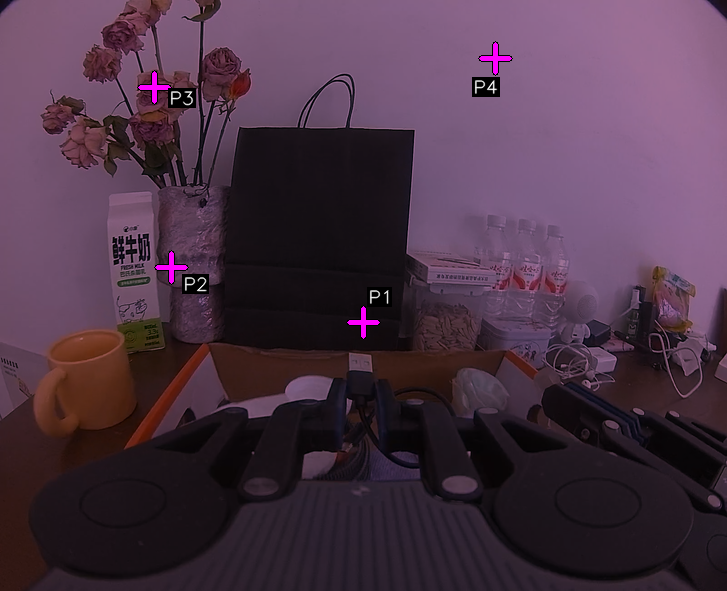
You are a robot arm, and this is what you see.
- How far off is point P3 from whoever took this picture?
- 11.4 inches
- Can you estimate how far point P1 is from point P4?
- 21.7 inches
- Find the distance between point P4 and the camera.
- 19.0 inches
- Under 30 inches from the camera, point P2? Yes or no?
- yes
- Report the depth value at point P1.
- 18.8 inches
